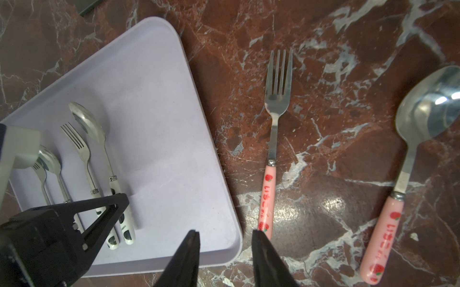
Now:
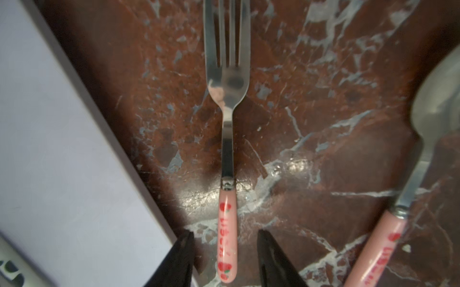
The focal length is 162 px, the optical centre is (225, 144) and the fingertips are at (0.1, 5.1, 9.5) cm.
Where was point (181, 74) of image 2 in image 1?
[250, 97]
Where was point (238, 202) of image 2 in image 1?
[277, 178]
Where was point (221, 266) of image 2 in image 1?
[261, 225]
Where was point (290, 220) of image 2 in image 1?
[313, 198]
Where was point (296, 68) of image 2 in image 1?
[318, 96]
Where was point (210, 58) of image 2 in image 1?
[268, 89]
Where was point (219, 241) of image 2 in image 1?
[262, 204]
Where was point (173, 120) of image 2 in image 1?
[241, 122]
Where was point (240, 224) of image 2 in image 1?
[276, 198]
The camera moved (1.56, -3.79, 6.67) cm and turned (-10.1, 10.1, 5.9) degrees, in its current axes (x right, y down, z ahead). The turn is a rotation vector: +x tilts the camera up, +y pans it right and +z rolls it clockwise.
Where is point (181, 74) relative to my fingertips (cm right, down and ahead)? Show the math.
In image 1: (250, 97)
Lens distortion: small
Corrected for the turn = (250, 97) rotated by (10.1, -10.1, -5.9) degrees = (215, 64)
Parallax in x = 215 - 181 = 34 px
Pixels from centre = 215 - 225 = -10 px
Depth = (focal length * move right - pixels from centre * move ahead) / parallax = (162 * 1.56 - (-10) * 6.67) / 34 = (252.72 - (-66.7)) / 34 = 319.42 / 34 = 9.4 cm
Right of the camera ~ -2.6 cm
Down from the camera ~ -3.8 cm
From the fingertips = (right, down, depth) - fingertips = (-2.6, -3.8, 9.4) - (0.1, 5.1, 9.5) = (-2.7, -8.9, -0.1) cm
Between the fingers? no
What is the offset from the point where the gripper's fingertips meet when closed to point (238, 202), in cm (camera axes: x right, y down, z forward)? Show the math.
In image 1: (277, 178)
Lens distortion: small
Corrected for the turn = (277, 178) rotated by (10.1, -10.1, -5.9) degrees = (248, 144)
Parallax in y = 144 - 202 = -58 px
Pixels from centre = 144 - 144 = 0 px
Depth = (focal length * move down - pixels from centre * move ahead) / parallax = (162 * (-3.79) - 0 * 6.67) / (-58) = (-613.98 - 0) / (-58) = -613.98 / (-58) = 10.6 cm
Right of the camera ~ 0.8 cm
Down from the camera ~ 3.6 cm
From the fingertips = (right, down, depth) - fingertips = (0.8, 3.6, 10.6) - (0.1, 5.1, 9.5) = (0.7, -1.5, 1.1) cm
Between the fingers? no
